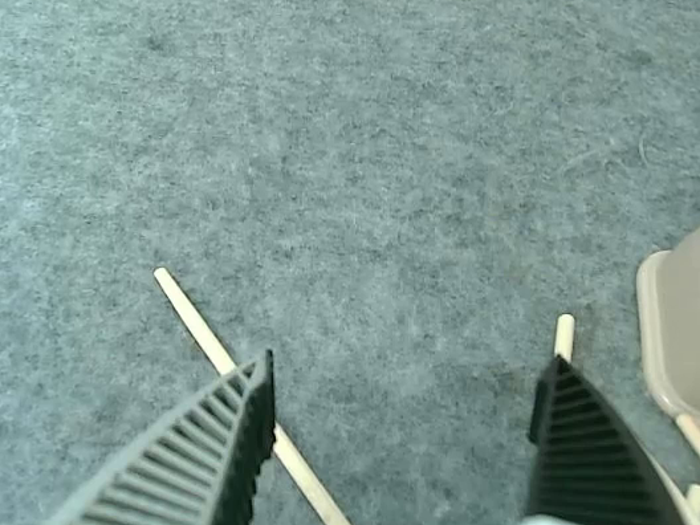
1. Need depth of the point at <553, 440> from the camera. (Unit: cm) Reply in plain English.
Relative to the camera, the point at <553, 440> sits at a depth of 10.3 centimetres.
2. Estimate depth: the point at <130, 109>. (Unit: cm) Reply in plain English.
The point at <130, 109> lies at roughly 24.8 centimetres from the camera.
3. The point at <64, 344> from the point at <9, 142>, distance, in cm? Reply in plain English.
The point at <64, 344> and the point at <9, 142> are 9.2 centimetres apart.
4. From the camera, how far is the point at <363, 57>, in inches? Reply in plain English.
From where the picture was taken, the point at <363, 57> is about 11.0 inches away.
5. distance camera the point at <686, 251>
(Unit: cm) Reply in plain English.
From the lens, the point at <686, 251> is about 21.2 centimetres away.
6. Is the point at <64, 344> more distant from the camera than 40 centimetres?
No
